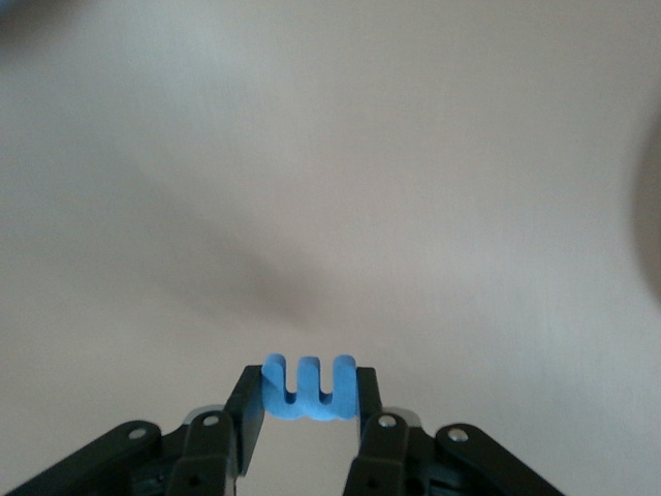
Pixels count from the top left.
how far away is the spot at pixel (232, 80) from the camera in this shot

20.8 centimeters

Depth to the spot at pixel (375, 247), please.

21.9 centimeters

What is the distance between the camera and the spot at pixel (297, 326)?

22.6 centimeters

